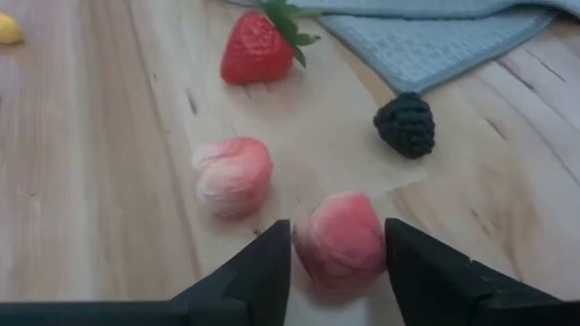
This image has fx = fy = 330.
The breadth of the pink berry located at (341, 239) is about 2.9 cm.
